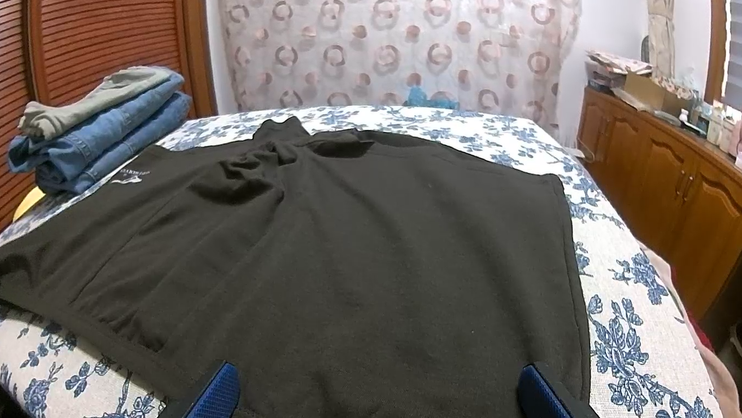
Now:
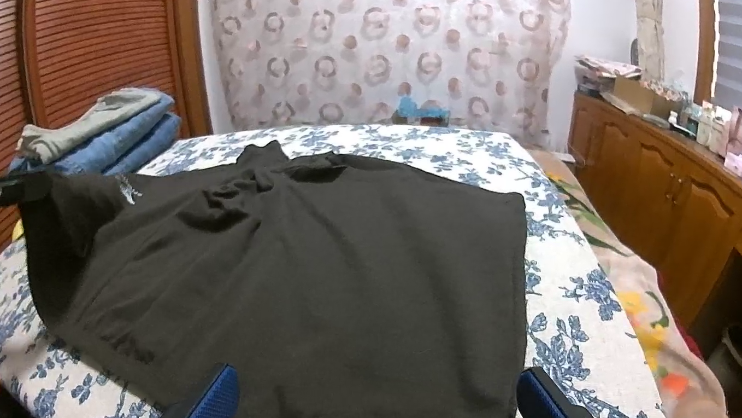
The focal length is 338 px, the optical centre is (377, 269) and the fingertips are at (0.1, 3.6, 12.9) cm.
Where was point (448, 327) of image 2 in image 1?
[506, 306]
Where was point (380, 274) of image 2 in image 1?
[422, 247]
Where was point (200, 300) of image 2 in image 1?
[215, 277]
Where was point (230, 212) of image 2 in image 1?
[251, 182]
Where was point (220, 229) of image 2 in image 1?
[238, 201]
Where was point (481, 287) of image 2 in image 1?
[534, 264]
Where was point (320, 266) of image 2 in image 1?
[355, 239]
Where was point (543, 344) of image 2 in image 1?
[602, 327]
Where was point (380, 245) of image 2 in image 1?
[419, 218]
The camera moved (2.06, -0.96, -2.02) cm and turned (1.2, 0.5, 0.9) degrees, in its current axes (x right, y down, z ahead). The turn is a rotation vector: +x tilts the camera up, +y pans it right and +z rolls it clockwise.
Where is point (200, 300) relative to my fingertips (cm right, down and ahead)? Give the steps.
Match in image 1: (215, 277)
Lens distortion: too large to triangulate
Estimated depth: about 16.9 cm
Right of the camera: about -9.9 cm
Down from the camera: about 1.8 cm
Offset = (right, down, depth) - fingertips = (-9.9, 1.8, 16.9) - (0.1, 3.6, 12.9) = (-10.0, -1.8, 4.0) cm
If I closed now, would that point be between the fingertips? no
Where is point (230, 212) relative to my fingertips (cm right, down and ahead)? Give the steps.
Match in image 1: (251, 182)
Lens distortion: small
Corrected for the turn = (251, 182) rotated by (-1.2, -0.5, -0.9) degrees = (247, 191)
Parallax in y = 191 - 212 = -21 px
Pixels from centre = 191 - 269 = -78 px
Depth = (focal length * move down - pixels from centre * move ahead) / parallax = (338 * (-0.96) - (-78) * (-2.02)) / (-21) = (-324.48 - 157.56) / (-21) = -482.04 / (-21) = 23.0 cm
Right of the camera: about -10.8 cm
Down from the camera: about -4.2 cm
Offset = (right, down, depth) - fingertips = (-10.8, -4.2, 23.0) - (0.1, 3.6, 12.9) = (-10.9, -7.8, 10.1) cm
If I closed now, would that point be between the fingertips? no
